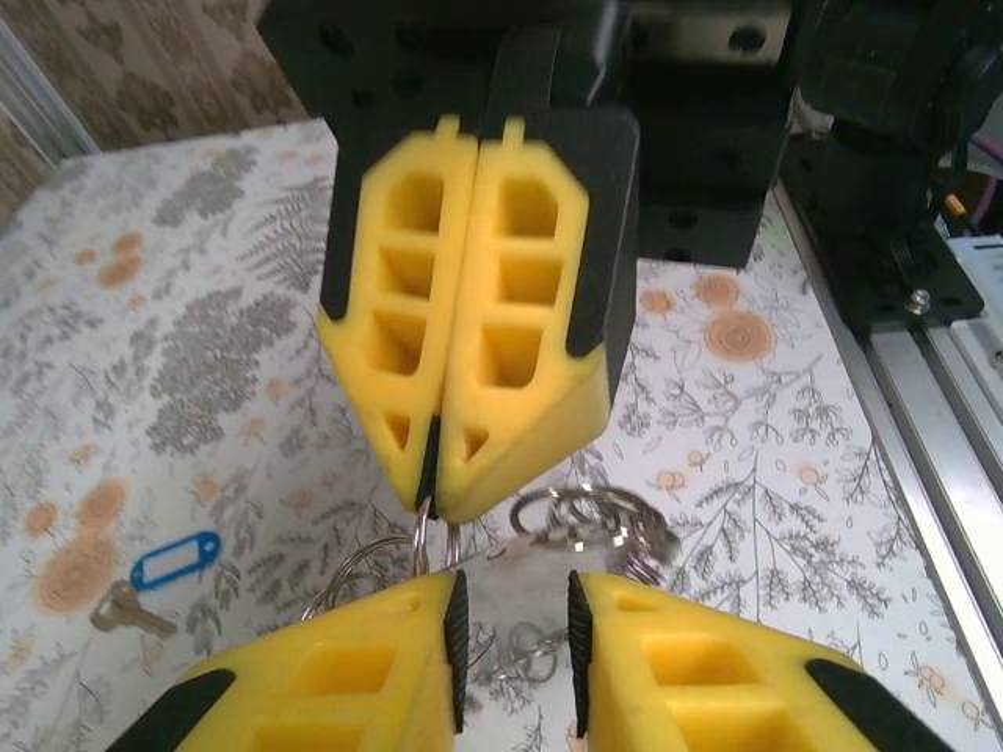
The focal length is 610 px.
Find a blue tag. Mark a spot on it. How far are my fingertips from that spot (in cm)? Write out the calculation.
Where the fingertips would meet: pixel (518, 600), depth ≈ 9.4 cm
Blue tag: pixel (190, 555), depth ≈ 33.0 cm
Ahead = object depth - fingertip depth = 33.0 - 9.4 = 23.6 cm
Right of the fingertips ≈ -17.4 cm
Down from the fingertips ≈ 6.3 cm
Distance = sqrt(ahead^2 + right^2 + down^2) = sqrt(23.6^2 + (-17.4)^2 + 6.3^2) = 30.0 cm
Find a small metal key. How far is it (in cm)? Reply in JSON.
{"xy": [119, 610], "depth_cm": 31.7}
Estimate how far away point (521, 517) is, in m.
0.312
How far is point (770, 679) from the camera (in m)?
0.062
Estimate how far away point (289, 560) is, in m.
0.320
